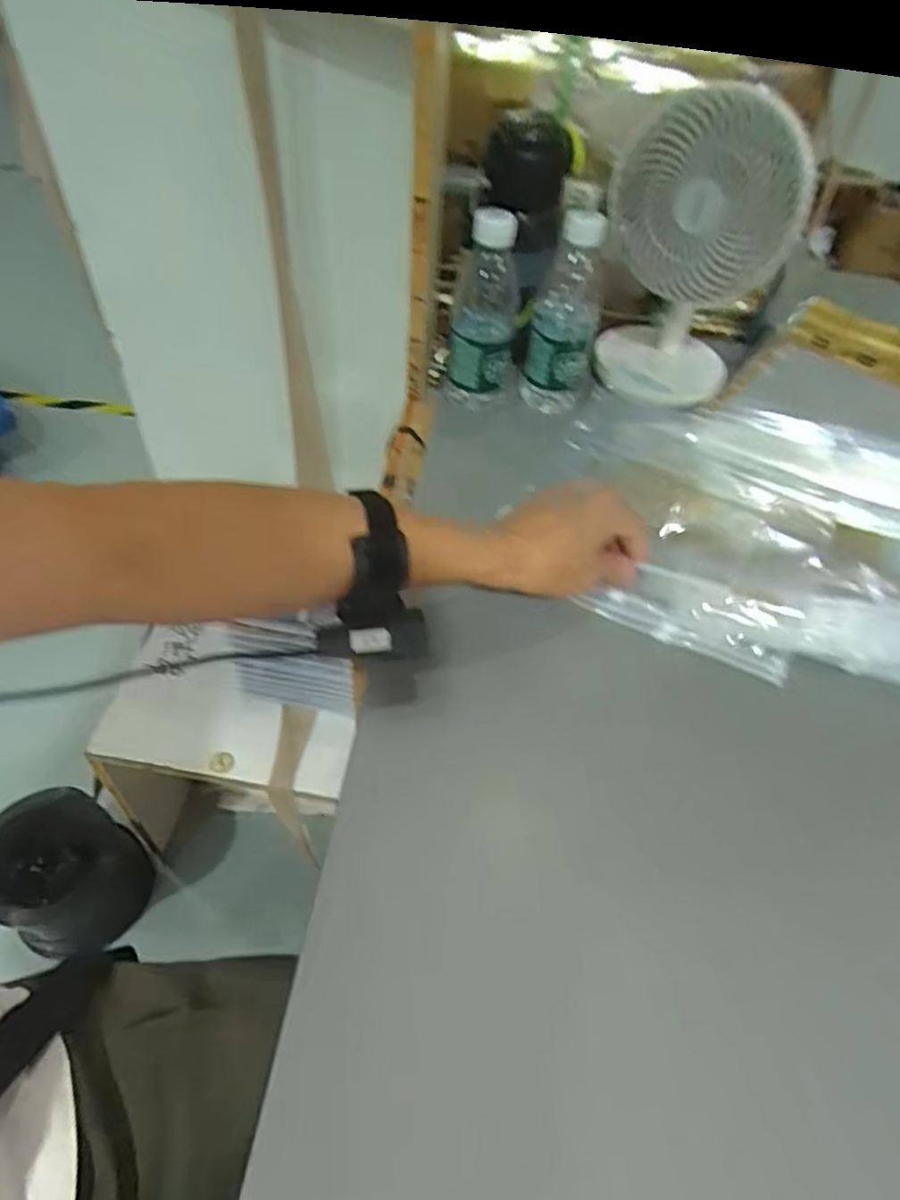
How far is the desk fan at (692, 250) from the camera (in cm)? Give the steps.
Opposite edges: (766, 87), (607, 390)
Actual size ≈ 31.8 cm
Apparent size = sqrt((766 - 607)^2 + (390 - 87)^2) = 342 px
Focal length ≈ 660 px
Depth = focal length * actual size / apparent size = 660 * 31.8 / 342 = 61.4 cm
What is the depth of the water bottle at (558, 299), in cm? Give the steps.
Opposite edges: (584, 209), (548, 415)
Actual size ≈ 19.5 cm
Apparent size = sqrt((584 - 548)^2 + (415 - 209)^2) = 209 px
Depth = focal length * actual size / apparent size = 660 * 19.5 / 209 = 61.6 cm
